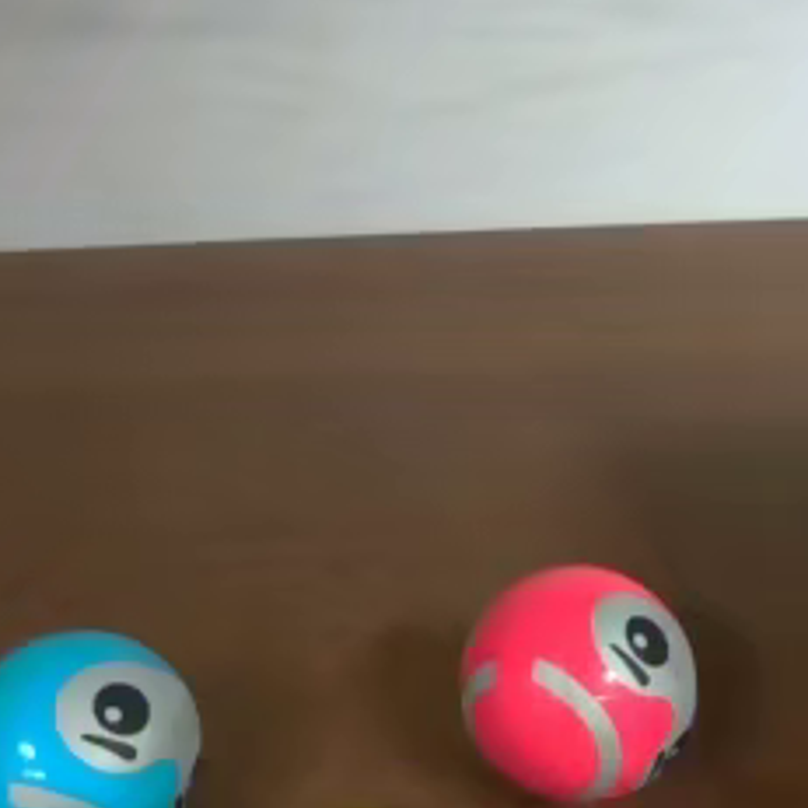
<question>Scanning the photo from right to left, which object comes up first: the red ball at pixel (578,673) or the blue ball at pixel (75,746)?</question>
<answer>the red ball</answer>
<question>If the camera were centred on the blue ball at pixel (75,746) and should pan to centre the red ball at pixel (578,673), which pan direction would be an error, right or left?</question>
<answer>left</answer>
